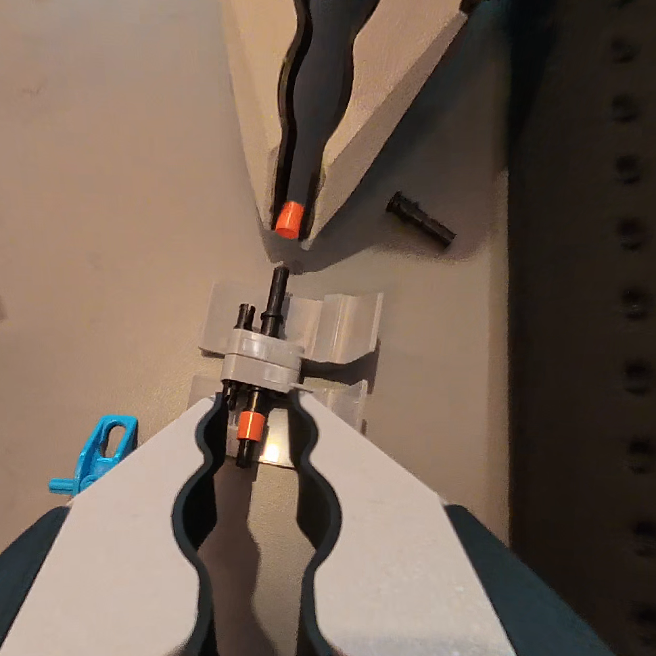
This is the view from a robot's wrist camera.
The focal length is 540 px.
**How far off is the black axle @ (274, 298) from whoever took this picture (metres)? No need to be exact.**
0.17 m

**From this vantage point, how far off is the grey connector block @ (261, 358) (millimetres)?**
161 mm

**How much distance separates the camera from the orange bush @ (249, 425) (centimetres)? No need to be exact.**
15 cm

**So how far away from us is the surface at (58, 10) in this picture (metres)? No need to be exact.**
0.23 m

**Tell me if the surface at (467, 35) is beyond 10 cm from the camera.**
yes

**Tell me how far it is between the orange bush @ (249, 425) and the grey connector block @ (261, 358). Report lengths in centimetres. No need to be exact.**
2 cm

